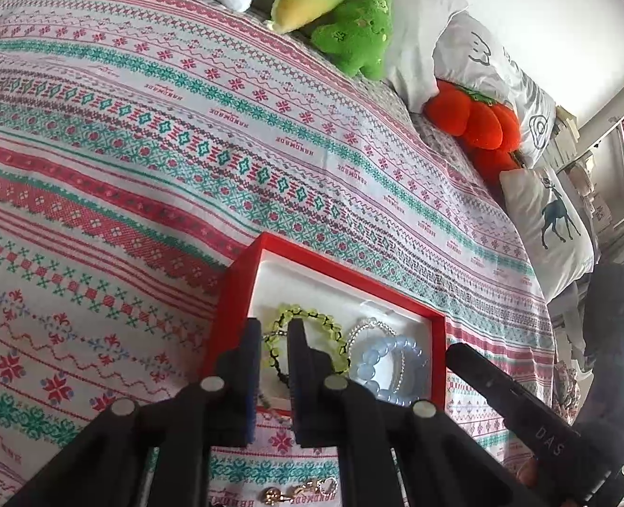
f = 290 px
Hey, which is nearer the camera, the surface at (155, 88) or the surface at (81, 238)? surface at (81, 238)
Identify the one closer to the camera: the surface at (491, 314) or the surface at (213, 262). surface at (213, 262)
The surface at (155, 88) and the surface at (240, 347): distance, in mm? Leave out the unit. 250
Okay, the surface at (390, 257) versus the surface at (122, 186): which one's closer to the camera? surface at (122, 186)
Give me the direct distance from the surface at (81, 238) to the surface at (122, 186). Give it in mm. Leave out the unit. 47
